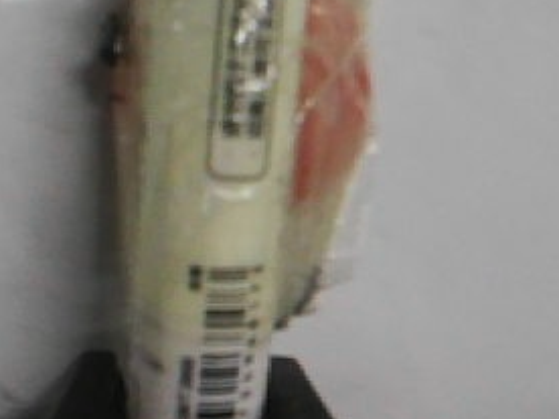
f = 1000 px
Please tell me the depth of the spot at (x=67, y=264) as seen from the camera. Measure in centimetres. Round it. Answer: It's roughly 12 centimetres from the lens.
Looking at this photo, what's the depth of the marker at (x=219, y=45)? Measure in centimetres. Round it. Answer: I'd estimate 9 centimetres.
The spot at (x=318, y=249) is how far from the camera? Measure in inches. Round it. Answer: I'd estimate 4 inches.
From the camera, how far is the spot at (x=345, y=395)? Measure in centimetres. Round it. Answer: Around 14 centimetres.
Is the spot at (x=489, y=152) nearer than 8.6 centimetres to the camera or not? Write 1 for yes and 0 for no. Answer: 0
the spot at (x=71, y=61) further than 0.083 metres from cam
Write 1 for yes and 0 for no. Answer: 1
